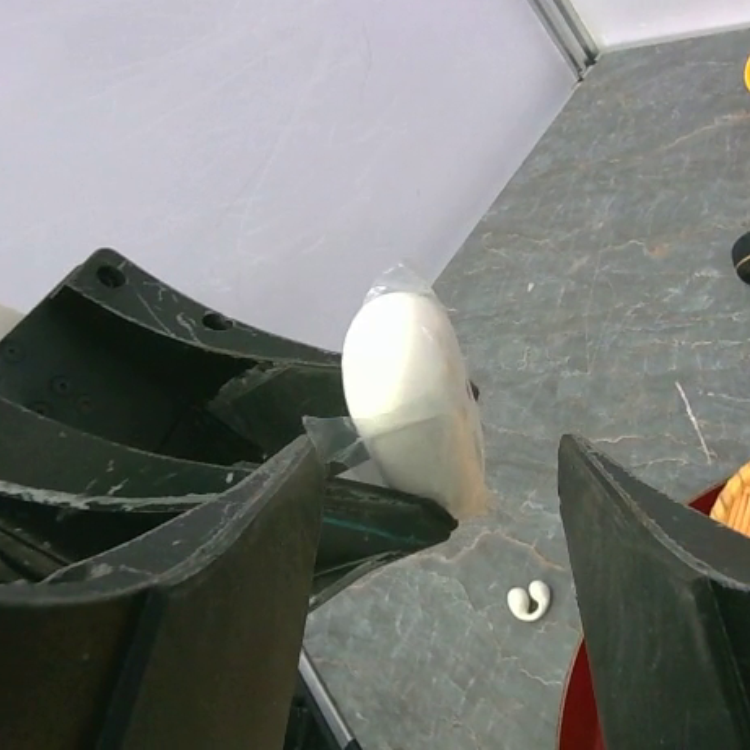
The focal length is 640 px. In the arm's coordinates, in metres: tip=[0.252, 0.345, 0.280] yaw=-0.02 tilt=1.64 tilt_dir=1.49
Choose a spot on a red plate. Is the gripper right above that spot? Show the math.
Red plate: at (578, 718)
Spot straight below the gripper: (442, 449)
Gap right in the picture: about -0.099 m (measured in the arm's xy plane; from this camera angle, the point appears right of the landing spot)
Gap up in the picture: about 0.015 m (measured in the arm's xy plane; from this camera angle, the point appears below the landing spot)
Picture right, in the arm's axes = (cos(yaw), sin(yaw)) = (cos(-0.02), sin(-0.02)) = (1.000, -0.020)
Picture up, in the arm's axes = (-sin(yaw), cos(yaw)) = (0.020, 1.000)
Move = gap right * picture right + gap up * picture up = -0.099 * (1.000, -0.020) + 0.015 * (0.020, 1.000) = (-0.099, 0.017) m
Goal = tip + move = (0.252, 0.345) + (-0.099, 0.017) = (0.153, 0.362) m
Distance to move = sqrt((-0.099)^2 + 0.017^2) = 0.100 m
Lined up (within 0.02 m)? 0.100 >= 0.02, so no
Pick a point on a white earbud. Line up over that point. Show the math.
White earbud: at (539, 596)
Spot straight below the gripper: (442, 449)
Gap right in the picture: about -0.120 m (measured in the arm's xy plane; from this camera angle, the point appears right of the landing spot)
Gap up in the picture: about 0.094 m (measured in the arm's xy plane; from this camera angle, the point appears below the landing spot)
Picture right, in the arm's axes = (cos(yaw), sin(yaw)) = (cos(-0.02), sin(-0.02)) = (1.000, -0.020)
Picture up, in the arm's axes = (-sin(yaw), cos(yaw)) = (0.020, 1.000)
Move = gap right * picture right + gap up * picture up = -0.120 * (1.000, -0.020) + 0.094 * (0.020, 1.000) = (-0.118, 0.096) m
Goal = tip + move = (0.252, 0.345) + (-0.118, 0.096) = (0.134, 0.441) m
Distance to move = sqrt((-0.118)^2 + 0.096^2) = 0.152 m
Lined up already (within 0.02 m)? 0.152 >= 0.02, so no
